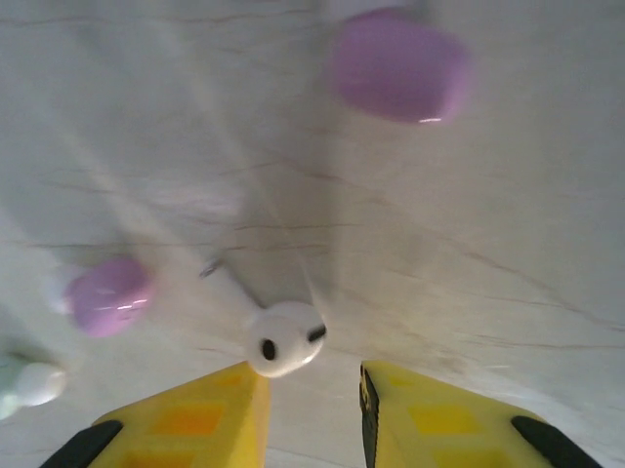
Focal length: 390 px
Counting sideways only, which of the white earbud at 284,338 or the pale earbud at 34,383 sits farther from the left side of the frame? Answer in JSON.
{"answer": "the white earbud"}

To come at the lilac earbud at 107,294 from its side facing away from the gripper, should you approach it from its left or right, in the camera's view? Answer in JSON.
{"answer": "left"}

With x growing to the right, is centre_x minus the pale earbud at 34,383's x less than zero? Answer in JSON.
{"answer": "no"}

